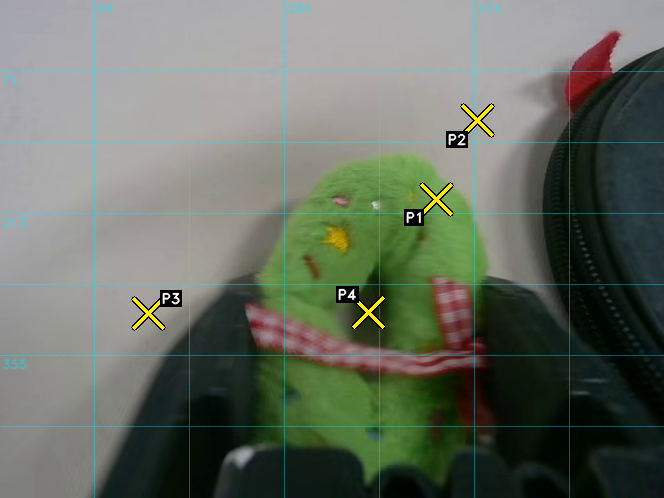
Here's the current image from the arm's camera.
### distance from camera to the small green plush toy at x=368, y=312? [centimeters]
11 centimetres

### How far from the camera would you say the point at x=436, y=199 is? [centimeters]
10 centimetres

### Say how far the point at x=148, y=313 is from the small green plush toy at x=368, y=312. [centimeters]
6 centimetres

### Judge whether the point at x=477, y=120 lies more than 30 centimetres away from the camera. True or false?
false

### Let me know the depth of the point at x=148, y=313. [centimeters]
10 centimetres

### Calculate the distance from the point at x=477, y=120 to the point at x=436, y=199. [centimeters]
6 centimetres

